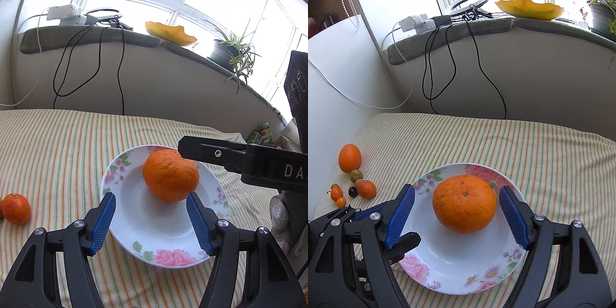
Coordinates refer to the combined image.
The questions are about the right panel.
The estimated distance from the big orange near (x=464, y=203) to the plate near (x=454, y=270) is 0.09 m.
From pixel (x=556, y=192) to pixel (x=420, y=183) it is 0.19 m.
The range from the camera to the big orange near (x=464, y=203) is 0.13 m.
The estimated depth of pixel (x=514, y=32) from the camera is 0.22 m.
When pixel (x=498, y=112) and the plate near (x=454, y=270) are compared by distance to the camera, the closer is the plate near (x=454, y=270).
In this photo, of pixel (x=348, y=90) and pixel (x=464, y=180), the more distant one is pixel (x=348, y=90).
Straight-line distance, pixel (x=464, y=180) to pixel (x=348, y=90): 0.46 m.
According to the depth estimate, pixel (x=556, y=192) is 0.17 m from the camera.
